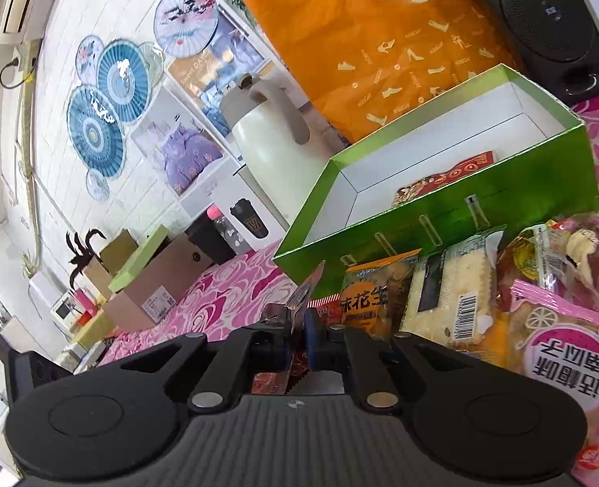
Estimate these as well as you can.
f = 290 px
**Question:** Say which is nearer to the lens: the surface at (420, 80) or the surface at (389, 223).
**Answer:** surface at (389, 223)

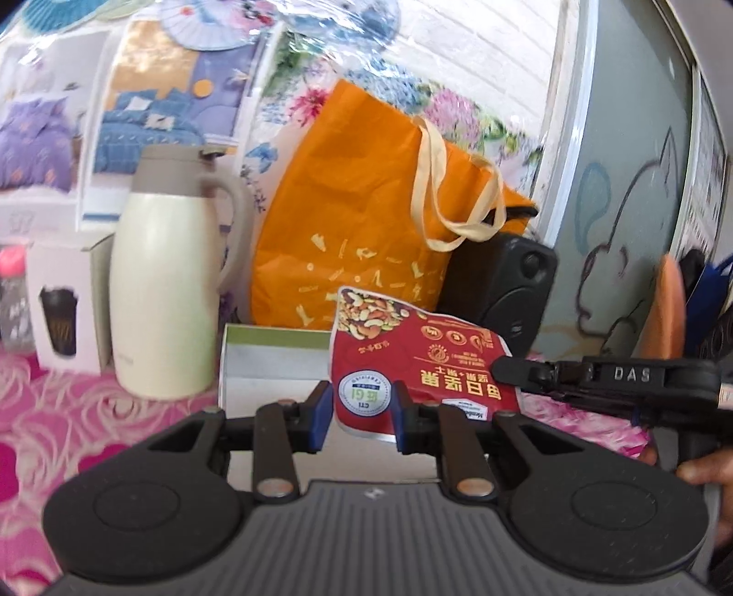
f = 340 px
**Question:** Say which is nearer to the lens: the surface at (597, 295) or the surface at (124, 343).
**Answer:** surface at (124, 343)

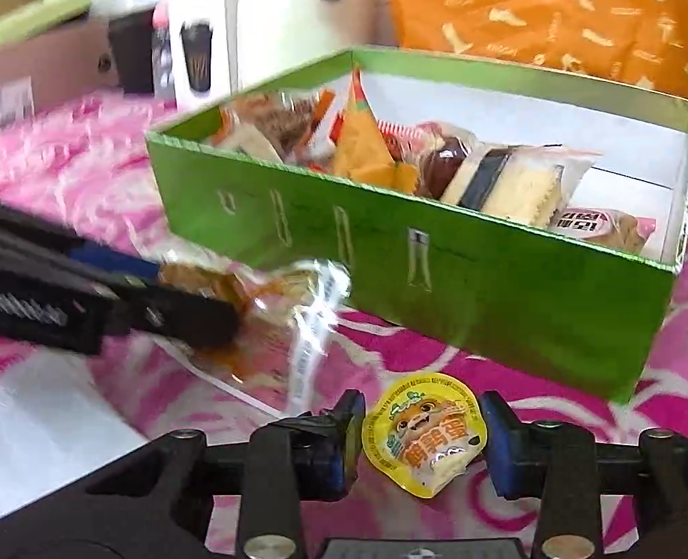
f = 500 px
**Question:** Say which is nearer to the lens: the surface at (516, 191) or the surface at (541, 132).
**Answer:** surface at (516, 191)

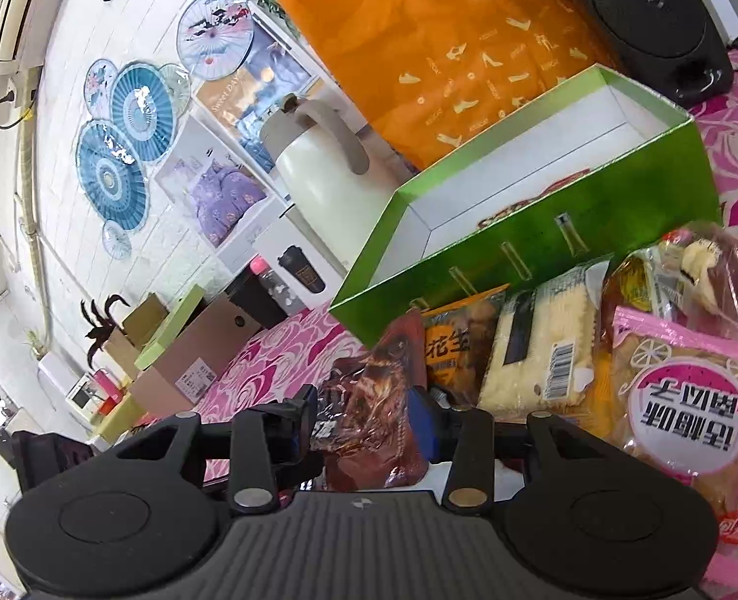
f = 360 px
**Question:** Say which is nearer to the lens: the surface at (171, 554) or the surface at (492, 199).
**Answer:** surface at (171, 554)

